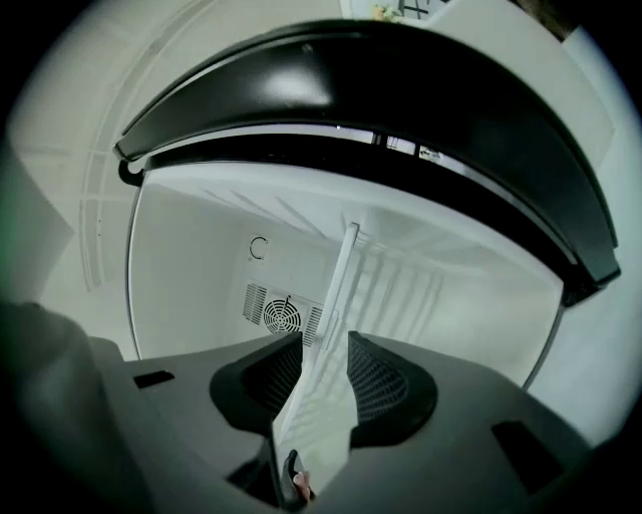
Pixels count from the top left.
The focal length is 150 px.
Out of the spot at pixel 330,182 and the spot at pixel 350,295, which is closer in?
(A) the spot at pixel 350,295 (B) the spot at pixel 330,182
B
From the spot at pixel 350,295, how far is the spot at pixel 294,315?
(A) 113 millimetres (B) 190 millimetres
A
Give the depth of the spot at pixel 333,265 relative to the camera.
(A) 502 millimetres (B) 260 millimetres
B
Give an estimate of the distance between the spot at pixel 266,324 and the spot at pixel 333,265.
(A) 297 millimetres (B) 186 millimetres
B
